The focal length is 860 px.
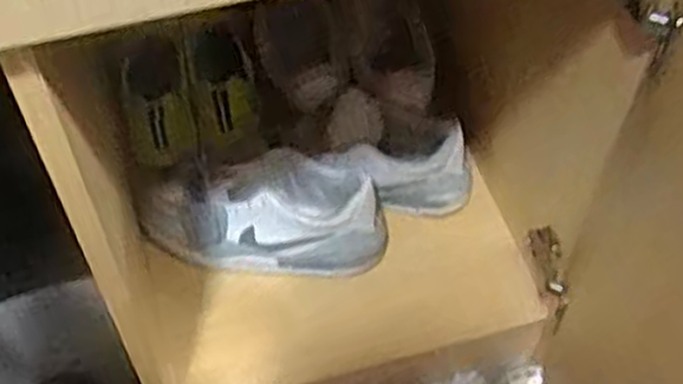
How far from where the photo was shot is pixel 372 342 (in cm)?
85.6

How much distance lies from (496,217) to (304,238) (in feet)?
0.713

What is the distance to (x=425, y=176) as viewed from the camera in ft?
2.860

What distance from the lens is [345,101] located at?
90.1 cm

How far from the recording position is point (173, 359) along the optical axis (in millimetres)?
804

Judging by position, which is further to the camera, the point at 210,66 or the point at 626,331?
the point at 210,66

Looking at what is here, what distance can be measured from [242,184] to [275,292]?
0.116 m

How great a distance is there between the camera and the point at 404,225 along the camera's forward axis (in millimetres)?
924

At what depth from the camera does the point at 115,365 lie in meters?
0.880

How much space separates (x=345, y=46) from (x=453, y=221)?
8.61 inches

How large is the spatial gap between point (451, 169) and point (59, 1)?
0.528 meters

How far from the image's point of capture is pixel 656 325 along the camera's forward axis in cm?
72.3

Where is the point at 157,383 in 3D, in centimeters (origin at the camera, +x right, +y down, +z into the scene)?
(-17.0, 17.7, 79.7)

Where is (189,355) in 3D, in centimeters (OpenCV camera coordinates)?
(-14.3, 15.3, 81.2)

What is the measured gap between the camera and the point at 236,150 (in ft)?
3.054

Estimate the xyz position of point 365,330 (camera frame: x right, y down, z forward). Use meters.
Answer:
(0.024, 0.139, 0.868)

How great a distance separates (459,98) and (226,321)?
324 millimetres

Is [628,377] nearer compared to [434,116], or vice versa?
[628,377]

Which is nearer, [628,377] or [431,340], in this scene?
[628,377]

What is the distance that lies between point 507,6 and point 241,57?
0.271 meters

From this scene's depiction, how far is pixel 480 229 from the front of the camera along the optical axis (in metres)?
0.920
